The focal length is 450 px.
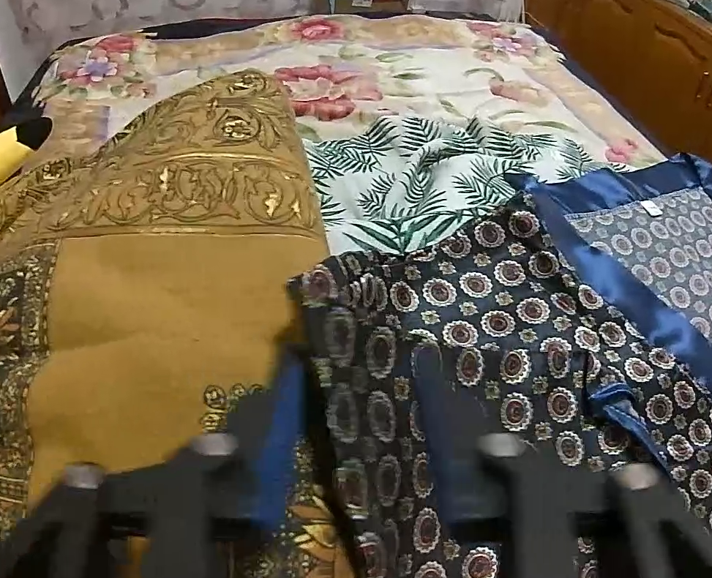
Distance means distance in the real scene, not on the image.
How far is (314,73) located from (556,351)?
0.869 m

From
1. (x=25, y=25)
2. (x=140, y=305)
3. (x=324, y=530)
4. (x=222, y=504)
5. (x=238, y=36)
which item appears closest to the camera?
(x=222, y=504)

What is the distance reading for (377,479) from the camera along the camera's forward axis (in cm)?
11.4

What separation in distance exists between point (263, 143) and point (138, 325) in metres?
0.096

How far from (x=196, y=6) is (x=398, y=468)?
184.3 centimetres

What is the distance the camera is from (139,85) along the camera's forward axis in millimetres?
820

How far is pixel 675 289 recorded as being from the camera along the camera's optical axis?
0.699ft

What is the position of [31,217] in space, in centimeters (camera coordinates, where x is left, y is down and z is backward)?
(14.2, -2.7, -15.7)

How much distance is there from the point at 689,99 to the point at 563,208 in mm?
1387

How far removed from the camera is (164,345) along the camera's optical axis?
4.89 inches

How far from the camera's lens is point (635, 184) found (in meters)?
0.269

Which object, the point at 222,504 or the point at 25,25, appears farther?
the point at 25,25

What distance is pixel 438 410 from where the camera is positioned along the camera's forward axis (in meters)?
0.091

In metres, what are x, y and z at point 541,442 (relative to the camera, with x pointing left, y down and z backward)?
(-0.071, 0.061, -0.158)

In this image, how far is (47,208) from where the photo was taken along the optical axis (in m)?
0.160

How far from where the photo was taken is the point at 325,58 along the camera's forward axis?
92.7 centimetres
